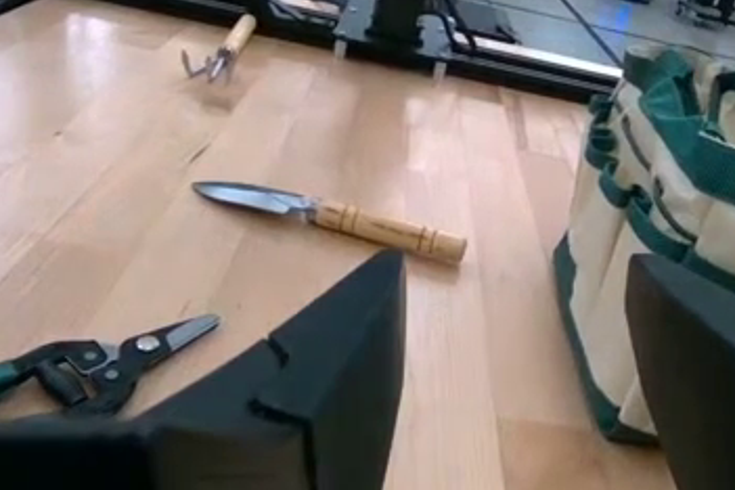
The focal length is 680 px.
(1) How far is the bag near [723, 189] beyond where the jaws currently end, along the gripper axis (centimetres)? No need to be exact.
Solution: 15 cm.
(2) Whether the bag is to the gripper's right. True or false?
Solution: True.
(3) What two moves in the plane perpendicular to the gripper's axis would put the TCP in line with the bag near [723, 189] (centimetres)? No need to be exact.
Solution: 9 cm right, then 4 cm down.
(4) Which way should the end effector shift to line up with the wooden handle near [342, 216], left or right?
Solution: Left.
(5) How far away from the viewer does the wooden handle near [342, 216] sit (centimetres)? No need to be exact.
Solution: 41 cm.
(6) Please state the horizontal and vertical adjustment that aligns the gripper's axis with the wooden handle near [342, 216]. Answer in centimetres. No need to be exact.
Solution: 8 cm left, then 11 cm down.
